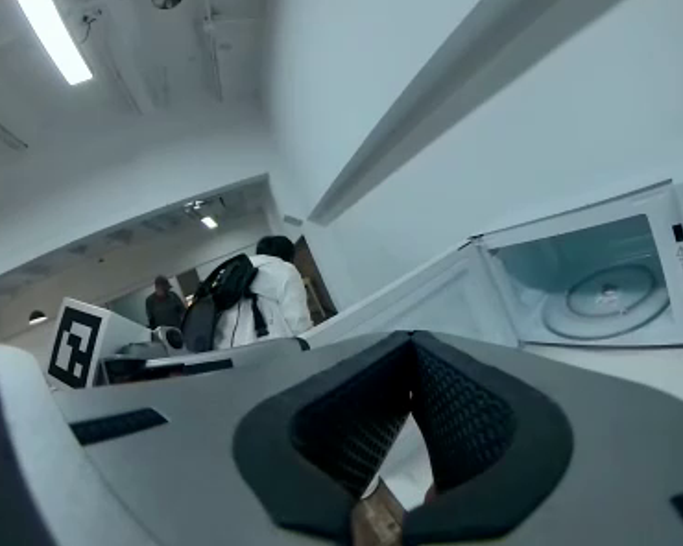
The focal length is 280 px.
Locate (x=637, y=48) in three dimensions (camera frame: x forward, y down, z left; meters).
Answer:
(0.226, -0.414, -0.567)

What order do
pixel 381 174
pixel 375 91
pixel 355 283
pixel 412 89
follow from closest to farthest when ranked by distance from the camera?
pixel 412 89 < pixel 375 91 < pixel 381 174 < pixel 355 283

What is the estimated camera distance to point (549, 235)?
33.8cm

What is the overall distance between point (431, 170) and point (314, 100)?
89.8 centimetres

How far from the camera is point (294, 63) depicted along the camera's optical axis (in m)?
1.52

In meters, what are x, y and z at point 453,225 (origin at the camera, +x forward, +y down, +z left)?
(1.105, -0.188, -0.467)

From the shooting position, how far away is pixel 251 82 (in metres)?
2.66

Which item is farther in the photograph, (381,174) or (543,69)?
(381,174)

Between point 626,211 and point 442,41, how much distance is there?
0.62 meters

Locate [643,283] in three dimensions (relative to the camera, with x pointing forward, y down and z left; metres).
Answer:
(0.327, 0.058, -0.523)

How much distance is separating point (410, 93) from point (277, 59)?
161.4 centimetres

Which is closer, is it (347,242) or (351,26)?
(351,26)

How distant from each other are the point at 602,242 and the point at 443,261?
0.41 meters

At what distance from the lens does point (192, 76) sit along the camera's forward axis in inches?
96.24

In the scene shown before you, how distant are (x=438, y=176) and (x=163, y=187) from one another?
2858mm

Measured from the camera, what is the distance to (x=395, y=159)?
126.6 cm

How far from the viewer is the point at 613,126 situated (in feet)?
1.20

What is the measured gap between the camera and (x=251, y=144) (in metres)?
2.92

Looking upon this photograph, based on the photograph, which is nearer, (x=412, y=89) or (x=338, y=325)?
(x=338, y=325)

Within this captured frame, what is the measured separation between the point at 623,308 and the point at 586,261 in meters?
0.23

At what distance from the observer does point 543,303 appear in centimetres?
50.4

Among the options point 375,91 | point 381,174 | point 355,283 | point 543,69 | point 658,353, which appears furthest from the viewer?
point 355,283

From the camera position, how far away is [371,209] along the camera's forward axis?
5.806 ft
